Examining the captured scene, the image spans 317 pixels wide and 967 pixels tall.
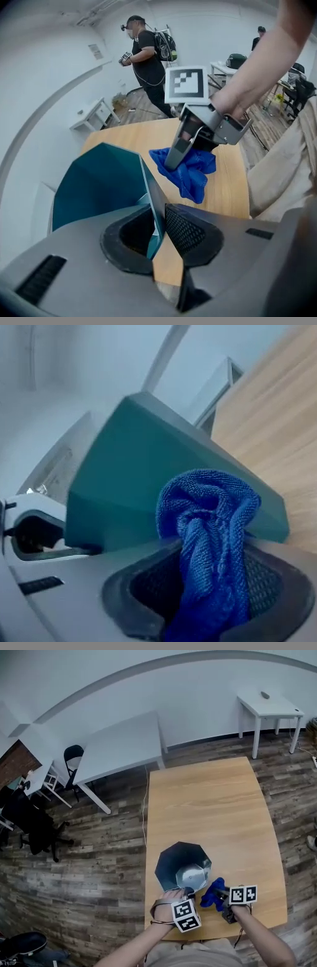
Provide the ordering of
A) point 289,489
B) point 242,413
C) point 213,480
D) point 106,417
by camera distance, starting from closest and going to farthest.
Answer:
point 213,480 < point 289,489 < point 242,413 < point 106,417

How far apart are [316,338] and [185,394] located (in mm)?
2070

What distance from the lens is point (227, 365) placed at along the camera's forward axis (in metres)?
1.149

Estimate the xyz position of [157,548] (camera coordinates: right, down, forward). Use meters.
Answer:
(-0.002, 0.036, 0.087)

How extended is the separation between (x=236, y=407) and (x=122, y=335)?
6.640 ft

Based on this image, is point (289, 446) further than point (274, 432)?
No

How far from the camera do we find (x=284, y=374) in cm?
30.9

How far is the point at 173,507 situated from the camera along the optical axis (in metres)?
0.107

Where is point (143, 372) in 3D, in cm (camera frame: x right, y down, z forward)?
(-30.4, -152.1, 191.9)

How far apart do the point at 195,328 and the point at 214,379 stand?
705 millimetres

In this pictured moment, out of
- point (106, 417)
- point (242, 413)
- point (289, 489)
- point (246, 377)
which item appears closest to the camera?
point (289, 489)

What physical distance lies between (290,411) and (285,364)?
0.266 metres

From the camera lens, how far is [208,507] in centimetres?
9.8

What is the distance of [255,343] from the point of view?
1.108 m

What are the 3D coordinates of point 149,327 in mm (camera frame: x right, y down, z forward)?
(-262, -1828, 1382)

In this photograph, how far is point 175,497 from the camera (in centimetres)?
10.9

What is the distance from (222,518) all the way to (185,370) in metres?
2.291

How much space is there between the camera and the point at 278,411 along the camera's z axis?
0.986 ft

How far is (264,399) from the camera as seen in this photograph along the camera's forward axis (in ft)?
1.266

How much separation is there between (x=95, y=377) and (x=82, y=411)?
590 millimetres

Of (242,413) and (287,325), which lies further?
(287,325)

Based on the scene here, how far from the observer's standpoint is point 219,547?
3.20 inches

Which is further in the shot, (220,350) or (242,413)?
(220,350)
